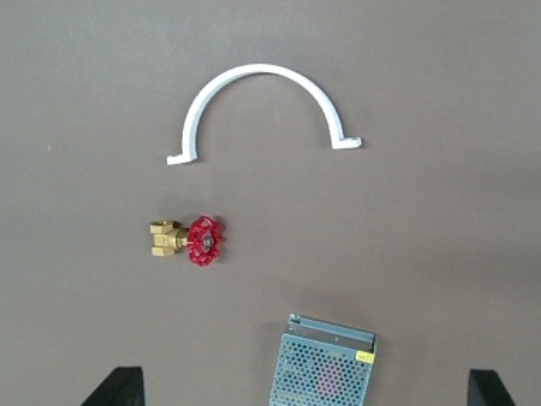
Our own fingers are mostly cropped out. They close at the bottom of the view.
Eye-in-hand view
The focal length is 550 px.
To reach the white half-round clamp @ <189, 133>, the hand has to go left.
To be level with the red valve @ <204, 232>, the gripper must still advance 40.1cm.
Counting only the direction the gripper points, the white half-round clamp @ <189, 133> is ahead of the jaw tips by 40.2cm.
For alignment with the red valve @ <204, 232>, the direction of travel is left.
